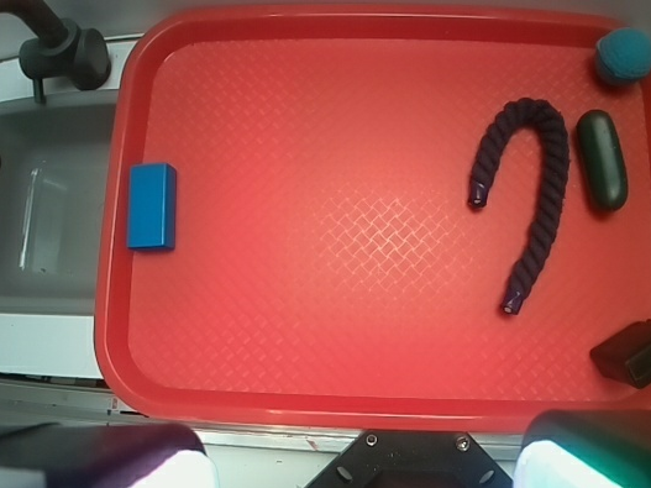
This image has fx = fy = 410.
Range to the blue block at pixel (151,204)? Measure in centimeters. 28.6 cm from the camera.
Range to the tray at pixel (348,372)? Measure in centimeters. 28.3 cm from the camera.
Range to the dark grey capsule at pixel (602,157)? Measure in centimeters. 27.6 cm from the camera.
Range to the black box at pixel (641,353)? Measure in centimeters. 23.5 cm from the camera.
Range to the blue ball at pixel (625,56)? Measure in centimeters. 27.5 cm from the camera.
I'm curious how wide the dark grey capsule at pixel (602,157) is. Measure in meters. 0.029 m wide.
